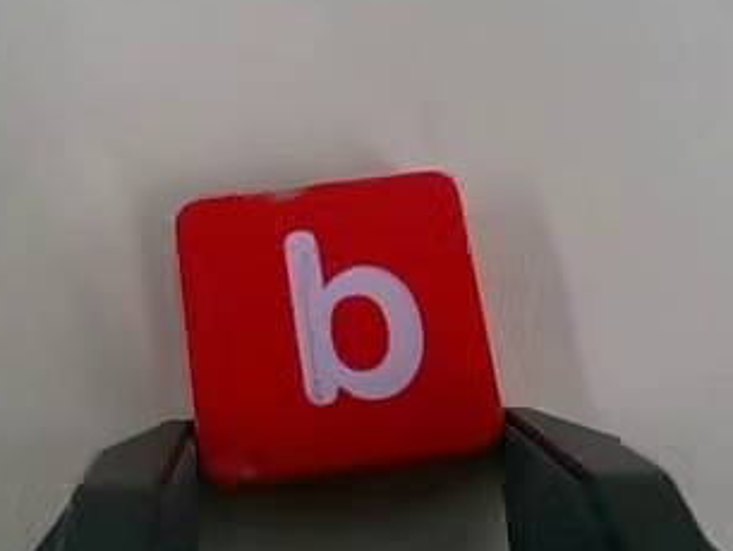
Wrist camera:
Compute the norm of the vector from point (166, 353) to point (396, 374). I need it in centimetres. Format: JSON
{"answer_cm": 2.9}
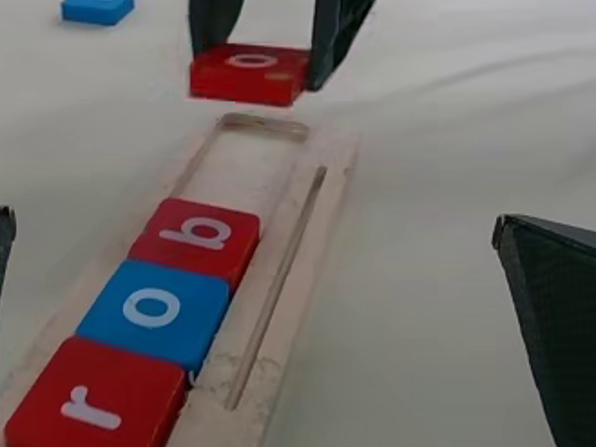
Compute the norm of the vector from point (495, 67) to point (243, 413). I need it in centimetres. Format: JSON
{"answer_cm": 24.5}
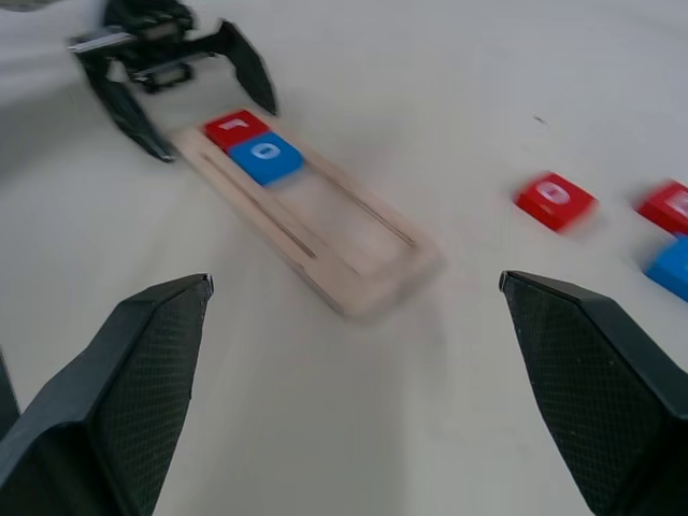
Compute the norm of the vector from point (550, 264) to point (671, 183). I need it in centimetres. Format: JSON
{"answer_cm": 11.1}
